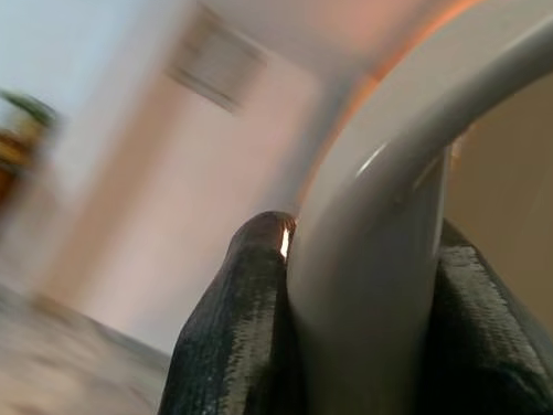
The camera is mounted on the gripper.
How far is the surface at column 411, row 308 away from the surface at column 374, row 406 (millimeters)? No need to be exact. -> 17mm.
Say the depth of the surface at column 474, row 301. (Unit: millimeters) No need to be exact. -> 61mm.
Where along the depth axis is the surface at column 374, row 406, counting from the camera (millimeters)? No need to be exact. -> 65mm.
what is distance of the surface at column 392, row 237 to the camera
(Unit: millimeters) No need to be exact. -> 56mm.
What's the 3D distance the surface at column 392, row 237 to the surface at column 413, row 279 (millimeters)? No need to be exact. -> 7mm.
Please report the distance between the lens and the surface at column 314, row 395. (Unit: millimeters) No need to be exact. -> 65mm.
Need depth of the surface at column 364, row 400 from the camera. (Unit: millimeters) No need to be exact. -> 64mm.
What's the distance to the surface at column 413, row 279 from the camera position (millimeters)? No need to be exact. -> 58mm.
